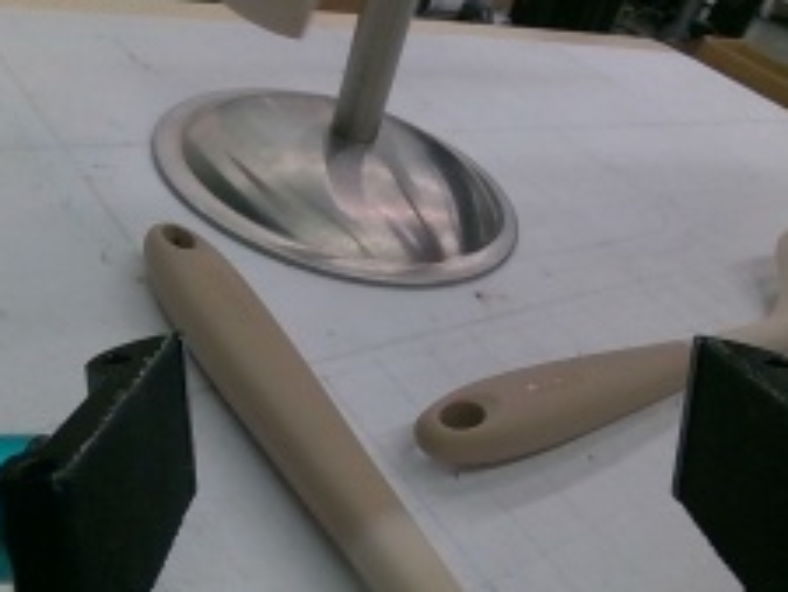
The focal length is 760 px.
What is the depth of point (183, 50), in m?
0.363
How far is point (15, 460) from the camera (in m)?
0.071
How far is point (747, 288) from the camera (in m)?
0.335
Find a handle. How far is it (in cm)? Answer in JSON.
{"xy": [253, 362], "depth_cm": 18.6}
